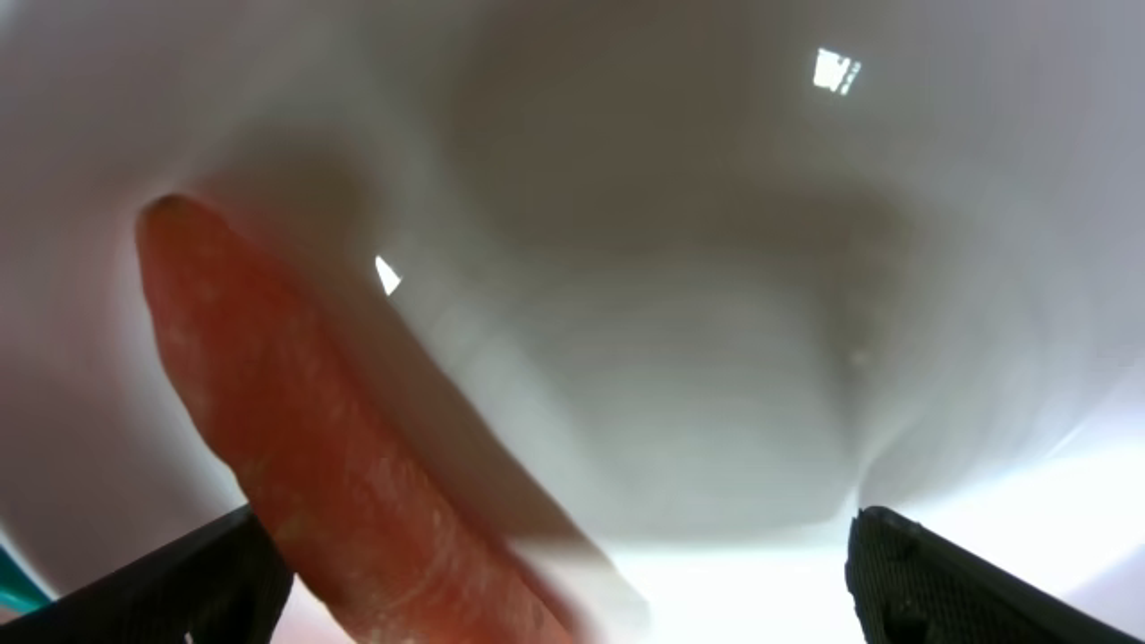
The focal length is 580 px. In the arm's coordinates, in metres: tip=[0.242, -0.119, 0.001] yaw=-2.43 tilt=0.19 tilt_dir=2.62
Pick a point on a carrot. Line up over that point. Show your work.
Carrot: at (322, 467)
Where the gripper would land: (567, 492)
Gap right in the picture ≈ -0.033 m
Gap up in the picture ≈ 0.022 m
Picture right, in the arm's axes = (cos(yaw), sin(yaw)) = (cos(-2.43), sin(-2.43)) = (-0.757, -0.653)
Picture up, in the arm's axes = (-sin(yaw), cos(yaw)) = (0.653, -0.757)
Move = gap right × picture right + gap up × picture up = -0.033 × (-0.757, -0.653) + 0.022 × (0.653, -0.757) = (0.039, 0.005) m
Goal = tip + move = (0.242, -0.119) + (0.039, 0.005) = (0.281, -0.114) m
Length of the move = √(0.039² + 0.005²) = 0.039 m
Lined up to begin with (within 0.02 m)? 0.039 ≥ 0.02, so no
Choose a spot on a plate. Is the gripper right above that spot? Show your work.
Plate: at (718, 269)
Where the gripper would land: (567, 492)
Gap right in the picture ≈ 0.021 m
Gap up in the picture ≈ 0.043 m
Picture right, in the arm's axes = (cos(yaw), sin(yaw)) = (cos(-2.43), sin(-2.43)) = (-0.757, -0.653)
Picture up, in the arm's axes = (-sin(yaw), cos(yaw)) = (0.653, -0.757)
Move = gap right × picture right + gap up × picture up = 0.021 × (-0.757, -0.653) + 0.043 × (0.653, -0.757) = (0.012, -0.046) m
Goal = tip + move = (0.242, -0.119) + (0.012, -0.046) = (0.254, -0.165) m
Length of the move = √(0.012² + (-0.046)²) = 0.048 m
Lined up (within 0.02 m)? 0.048 ≥ 0.02, so no
